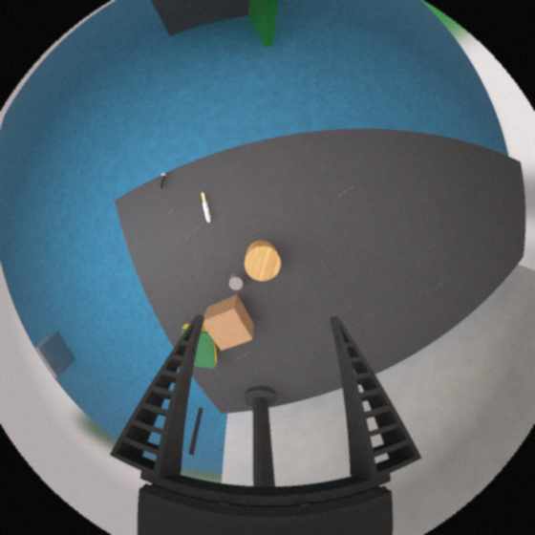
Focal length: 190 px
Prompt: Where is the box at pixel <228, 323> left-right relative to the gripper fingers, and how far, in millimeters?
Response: 65mm to the left, approximately.

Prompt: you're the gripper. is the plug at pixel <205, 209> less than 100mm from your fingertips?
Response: No

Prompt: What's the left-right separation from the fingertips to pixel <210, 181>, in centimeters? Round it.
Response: From here, 10cm to the left.

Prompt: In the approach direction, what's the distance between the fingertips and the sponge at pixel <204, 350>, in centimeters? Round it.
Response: Around 9cm to go.

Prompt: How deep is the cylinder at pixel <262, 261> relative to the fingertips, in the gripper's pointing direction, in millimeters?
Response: Roughly 141mm.

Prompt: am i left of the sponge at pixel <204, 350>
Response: No

